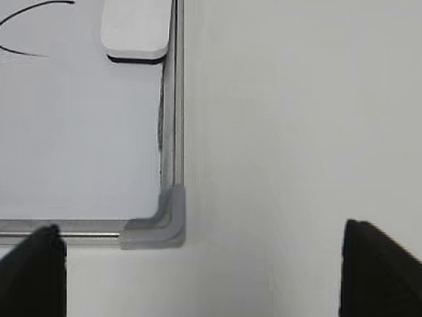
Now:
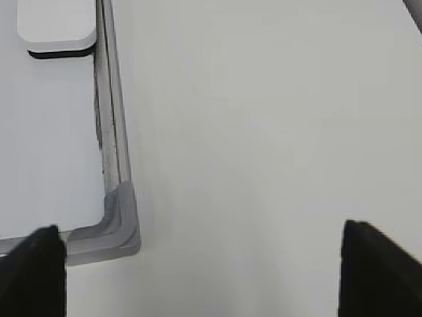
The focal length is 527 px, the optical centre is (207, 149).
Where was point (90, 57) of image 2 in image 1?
[160, 66]
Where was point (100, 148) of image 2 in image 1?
[160, 150]
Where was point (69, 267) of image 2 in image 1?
[122, 253]
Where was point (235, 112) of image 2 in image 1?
[282, 132]
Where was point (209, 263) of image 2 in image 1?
[242, 266]
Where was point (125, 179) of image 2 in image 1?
[178, 182]
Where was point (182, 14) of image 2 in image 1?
[246, 33]
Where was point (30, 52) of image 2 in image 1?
[108, 56]
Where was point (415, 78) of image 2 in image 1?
out of view
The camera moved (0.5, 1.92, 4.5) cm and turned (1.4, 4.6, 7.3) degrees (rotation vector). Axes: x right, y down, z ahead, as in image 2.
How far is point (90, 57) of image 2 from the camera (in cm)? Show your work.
In image 1: (160, 66)
Lens distortion: small
Without the rotation = (160, 66) rotated by (-1.4, -4.6, -7.3) degrees = (108, 88)
Parallax in y = 88 − 57 = 31 px
Pixels from centre = 88 − 149 = -61 px
Depth = (focal length × move down − pixels from centre × move ahead) ÷ parallax = (527 × 1.92 − (-61) × 4.5) ÷ 31 = (1011.84 − (-274.5)) ÷ 31 = 1286.34 ÷ 31 = 41.5 cm
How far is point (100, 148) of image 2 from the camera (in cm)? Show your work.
In image 1: (160, 150)
Lens distortion: small
Without the rotation = (160, 150) rotated by (-1.4, -4.6, -7.3) degrees = (118, 172)
Parallax in y = 172 − 148 = 24 px
Pixels from centre = 172 − 149 = 23 px
Depth = (focal length × move down − pixels from centre × move ahead) ÷ parallax = (527 × 1.92 − 23 × 4.5) ÷ 24 = (1011.84 − 103.5) ÷ 24 = 908.34 ÷ 24 = 37.8 cm
